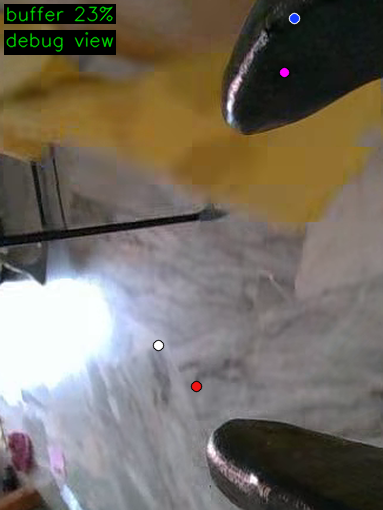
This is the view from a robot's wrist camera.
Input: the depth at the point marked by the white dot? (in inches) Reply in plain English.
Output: The image puts the point marked by the white dot at a depth of 53.2in.
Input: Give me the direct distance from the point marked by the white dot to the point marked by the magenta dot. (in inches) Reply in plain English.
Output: The estimated distance from the point marked by the magenta dot to the point marked by the white dot is 51.3in.
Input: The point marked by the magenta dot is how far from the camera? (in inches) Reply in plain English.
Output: In camera coordinates, the point marked by the magenta dot has a depth of 3.3in.
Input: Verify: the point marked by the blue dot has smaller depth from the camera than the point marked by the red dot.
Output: Yes
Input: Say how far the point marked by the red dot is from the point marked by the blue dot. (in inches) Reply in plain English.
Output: Measured in 3D, the distance from the point marked by the red dot to the point marked by the blue dot is 49.2in.
